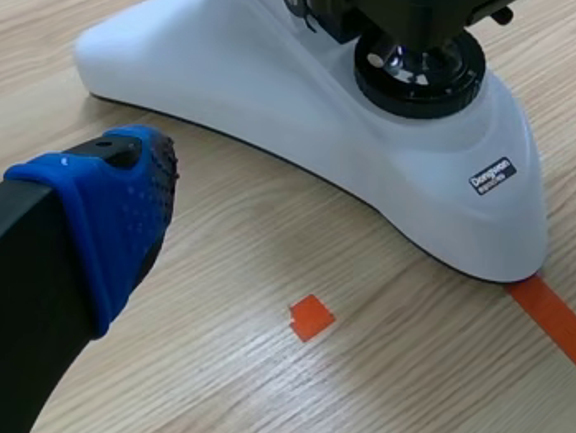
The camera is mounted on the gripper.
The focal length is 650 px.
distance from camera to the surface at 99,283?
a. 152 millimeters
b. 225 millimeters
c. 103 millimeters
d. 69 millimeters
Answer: c
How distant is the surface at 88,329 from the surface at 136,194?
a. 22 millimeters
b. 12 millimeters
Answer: a
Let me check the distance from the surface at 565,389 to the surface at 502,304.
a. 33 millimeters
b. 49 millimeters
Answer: b
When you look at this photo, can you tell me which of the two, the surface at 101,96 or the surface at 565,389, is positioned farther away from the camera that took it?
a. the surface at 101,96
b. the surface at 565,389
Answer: a
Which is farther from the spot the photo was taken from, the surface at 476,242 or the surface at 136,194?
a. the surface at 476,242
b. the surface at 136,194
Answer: a
